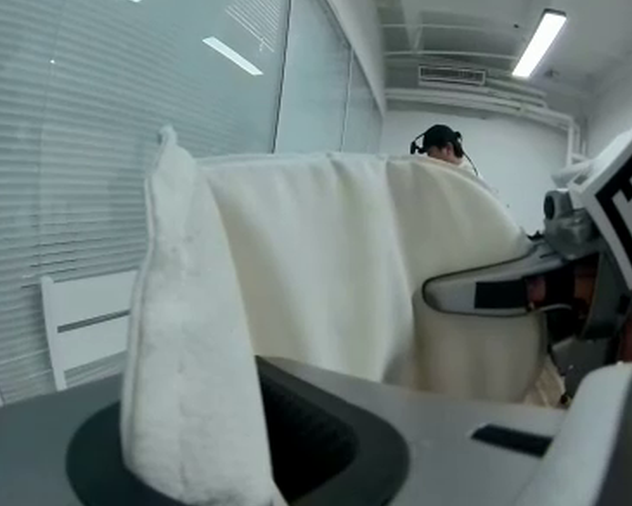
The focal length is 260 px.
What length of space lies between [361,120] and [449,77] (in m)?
1.764

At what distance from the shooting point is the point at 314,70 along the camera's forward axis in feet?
4.435

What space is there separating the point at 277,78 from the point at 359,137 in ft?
5.707

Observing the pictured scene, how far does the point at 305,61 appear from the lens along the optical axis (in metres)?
1.229

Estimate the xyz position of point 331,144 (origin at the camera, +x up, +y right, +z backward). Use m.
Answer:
(0.780, 0.140, -1.855)

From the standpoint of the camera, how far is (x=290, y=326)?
0.162 meters

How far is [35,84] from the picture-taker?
252mm

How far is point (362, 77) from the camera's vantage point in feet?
7.660

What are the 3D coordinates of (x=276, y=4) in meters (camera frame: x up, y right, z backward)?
(1.101, -0.093, -0.877)

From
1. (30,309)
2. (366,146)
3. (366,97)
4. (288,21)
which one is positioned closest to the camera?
(30,309)

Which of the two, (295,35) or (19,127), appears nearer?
(19,127)

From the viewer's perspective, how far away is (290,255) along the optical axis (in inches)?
6.56

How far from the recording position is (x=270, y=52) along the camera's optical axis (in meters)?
0.938

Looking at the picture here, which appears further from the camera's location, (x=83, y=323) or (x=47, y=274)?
(x=83, y=323)

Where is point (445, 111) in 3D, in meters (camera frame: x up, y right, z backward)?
(2.041, 2.078, -3.698)

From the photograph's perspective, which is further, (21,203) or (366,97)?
(366,97)

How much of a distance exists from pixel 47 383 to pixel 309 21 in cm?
194.8

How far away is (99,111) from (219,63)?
46.8cm

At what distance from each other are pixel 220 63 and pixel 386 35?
11.166 feet

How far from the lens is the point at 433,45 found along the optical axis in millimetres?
2942

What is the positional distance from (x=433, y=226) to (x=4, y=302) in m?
0.753

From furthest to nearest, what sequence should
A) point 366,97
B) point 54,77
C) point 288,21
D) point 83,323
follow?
1. point 366,97
2. point 288,21
3. point 83,323
4. point 54,77

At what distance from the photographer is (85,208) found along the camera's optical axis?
1.451 feet
